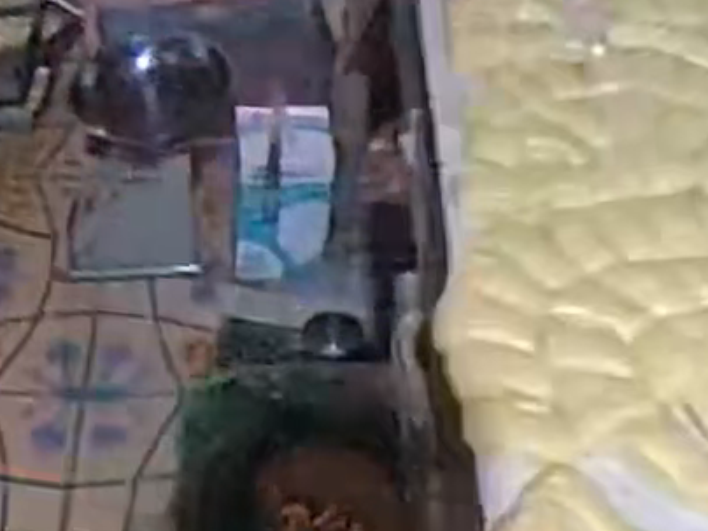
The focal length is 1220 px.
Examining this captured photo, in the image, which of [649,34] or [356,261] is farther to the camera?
[356,261]

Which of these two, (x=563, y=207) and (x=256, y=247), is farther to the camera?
(x=256, y=247)

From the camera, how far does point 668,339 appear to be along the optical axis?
0.662 metres

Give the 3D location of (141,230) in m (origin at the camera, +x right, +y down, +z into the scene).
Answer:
(-0.335, -0.056, 1.901)

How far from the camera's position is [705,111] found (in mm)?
786

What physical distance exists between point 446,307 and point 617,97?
215mm

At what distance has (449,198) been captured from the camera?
0.726 meters

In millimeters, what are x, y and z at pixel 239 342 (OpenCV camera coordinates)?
(-158, 106, 1670)

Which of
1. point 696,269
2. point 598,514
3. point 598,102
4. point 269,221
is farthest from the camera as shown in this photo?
point 269,221

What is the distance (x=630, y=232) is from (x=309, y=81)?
120.7 cm

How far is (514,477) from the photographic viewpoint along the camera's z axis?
0.606 metres

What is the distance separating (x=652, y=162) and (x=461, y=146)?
11.3 centimetres

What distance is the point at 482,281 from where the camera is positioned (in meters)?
0.668

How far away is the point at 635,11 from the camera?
846mm

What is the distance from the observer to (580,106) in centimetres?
77.8

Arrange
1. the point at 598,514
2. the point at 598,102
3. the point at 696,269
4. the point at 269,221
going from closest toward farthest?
1. the point at 598,514
2. the point at 696,269
3. the point at 598,102
4. the point at 269,221

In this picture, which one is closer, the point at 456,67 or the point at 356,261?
the point at 456,67

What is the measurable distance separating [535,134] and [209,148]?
1183 millimetres

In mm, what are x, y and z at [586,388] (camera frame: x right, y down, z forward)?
(113, 61, 614)

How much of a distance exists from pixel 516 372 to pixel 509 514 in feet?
0.258

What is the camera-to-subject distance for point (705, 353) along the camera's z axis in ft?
2.166

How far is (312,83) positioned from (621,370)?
130.9 cm

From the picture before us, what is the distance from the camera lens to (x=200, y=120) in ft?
6.142
